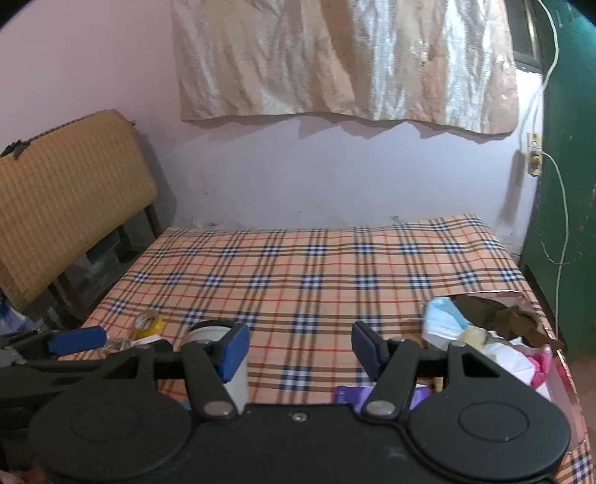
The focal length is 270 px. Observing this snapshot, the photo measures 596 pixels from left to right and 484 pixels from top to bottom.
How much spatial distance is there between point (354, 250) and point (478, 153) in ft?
2.417

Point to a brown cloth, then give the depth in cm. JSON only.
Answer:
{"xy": [495, 315], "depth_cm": 30.9}

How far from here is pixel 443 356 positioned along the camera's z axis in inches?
3.15

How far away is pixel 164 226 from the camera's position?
53.13 inches

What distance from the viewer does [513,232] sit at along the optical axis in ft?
3.174

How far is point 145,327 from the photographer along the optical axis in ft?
1.476

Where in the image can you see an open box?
[564,376]

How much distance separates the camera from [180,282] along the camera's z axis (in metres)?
0.550

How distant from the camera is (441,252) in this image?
52.9 centimetres

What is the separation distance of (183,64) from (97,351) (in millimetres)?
995

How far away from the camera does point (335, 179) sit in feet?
3.425

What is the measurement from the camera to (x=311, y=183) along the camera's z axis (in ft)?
3.520

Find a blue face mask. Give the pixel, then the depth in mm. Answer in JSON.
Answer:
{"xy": [443, 320], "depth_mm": 324}

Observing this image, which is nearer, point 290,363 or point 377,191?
point 290,363

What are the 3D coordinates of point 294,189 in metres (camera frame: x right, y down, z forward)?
(-0.020, -0.291, 1.104)

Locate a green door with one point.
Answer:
(570, 186)

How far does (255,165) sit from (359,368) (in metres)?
0.934

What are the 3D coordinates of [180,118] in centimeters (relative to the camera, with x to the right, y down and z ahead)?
(-51.1, -61.0, 99.3)

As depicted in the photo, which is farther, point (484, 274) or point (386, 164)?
point (386, 164)

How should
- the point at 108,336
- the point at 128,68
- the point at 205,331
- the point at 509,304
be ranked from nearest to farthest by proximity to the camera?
the point at 205,331 → the point at 509,304 → the point at 108,336 → the point at 128,68

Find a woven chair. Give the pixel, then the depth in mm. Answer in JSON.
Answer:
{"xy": [67, 194], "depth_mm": 666}

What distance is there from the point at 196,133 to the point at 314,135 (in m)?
0.506
